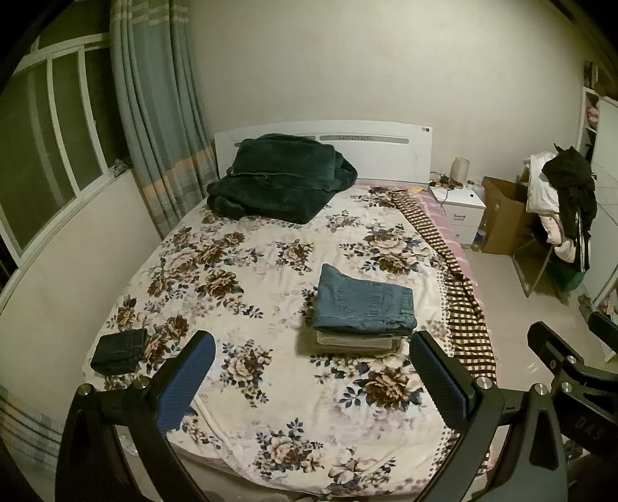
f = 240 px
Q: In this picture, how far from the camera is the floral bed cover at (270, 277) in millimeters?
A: 928 mm.
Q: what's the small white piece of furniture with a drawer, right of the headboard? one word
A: Nightstand
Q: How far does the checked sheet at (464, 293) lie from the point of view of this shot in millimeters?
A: 759 mm.
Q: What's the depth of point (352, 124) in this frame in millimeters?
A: 1399 mm.
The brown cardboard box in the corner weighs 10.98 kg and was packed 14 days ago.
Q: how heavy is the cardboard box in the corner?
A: The cardboard box weighs 10.98 kg.
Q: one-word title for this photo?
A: Bedroom
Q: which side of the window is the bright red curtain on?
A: The curtain to the right of the window is grey-green with lighter bands, not bright red.
